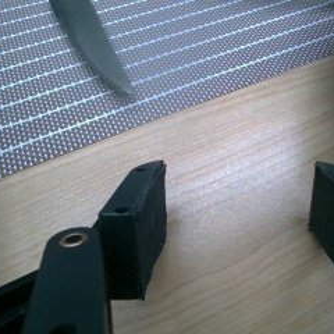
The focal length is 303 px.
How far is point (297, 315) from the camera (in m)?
0.09
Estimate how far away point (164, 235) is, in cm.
10.4
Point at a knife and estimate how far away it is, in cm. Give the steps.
Position in the image: (92, 42)
Edge pixels: (79, 53), (108, 39)
Size in the image = sqrt((108 - 79)^2 + (53 - 39)^2) = 32 px
Real size: about 1.7 cm
Distance = focal length * real size / size in the image = 303 * 1.7 / 32 = 16.1 cm
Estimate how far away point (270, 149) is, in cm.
12.5
